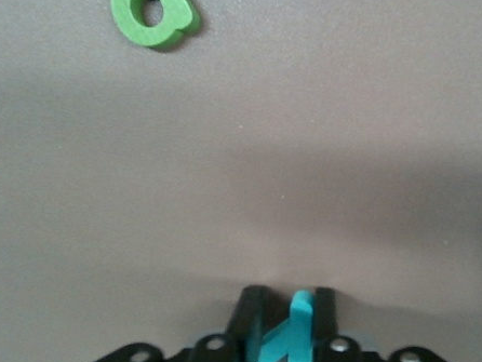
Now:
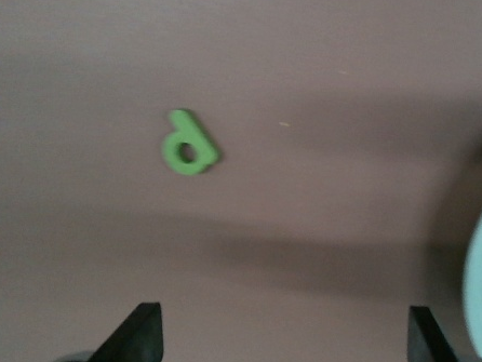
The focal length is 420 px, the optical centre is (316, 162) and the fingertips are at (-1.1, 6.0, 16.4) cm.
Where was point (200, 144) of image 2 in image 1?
out of view
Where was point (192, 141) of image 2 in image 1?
out of view
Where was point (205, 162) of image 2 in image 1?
[175, 28]
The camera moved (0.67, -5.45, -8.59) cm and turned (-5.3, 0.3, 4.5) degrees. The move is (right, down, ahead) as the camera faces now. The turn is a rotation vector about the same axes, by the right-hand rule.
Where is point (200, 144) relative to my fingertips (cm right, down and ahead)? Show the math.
Match in image 1: out of view, so can't triangulate
Depth ~ 21.4 cm
Right of the camera = (x - centre x) * depth / focal length = (200 - 316) * 21.4 / 420 = -5.9 cm
Down from the camera = (y - centre y) * depth / focal length = (144 - 162) * 21.4 / 420 = -0.9 cm
Offset = (right, down, depth) - fingertips = (-5.9, -0.9, 21.4) - (-1.1, 6.0, 16.4) = (-4.8, -6.9, 5.0) cm
Between the fingers? no
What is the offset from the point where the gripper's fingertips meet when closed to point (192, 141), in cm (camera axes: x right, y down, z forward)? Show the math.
Match in image 1: out of view, so can't triangulate
Depth ~ 21.4 cm
Right of the camera = (x - centre x) * depth / focal length = (192 - 316) * 21.4 / 420 = -6.3 cm
Down from the camera = (y - centre y) * depth / focal length = (141 - 162) * 21.4 / 420 = -1.1 cm
Offset = (right, down, depth) - fingertips = (-6.3, -1.1, 21.4) - (-1.1, 6.0, 16.4) = (-5.2, -7.1, 5.0) cm
Between the fingers? no
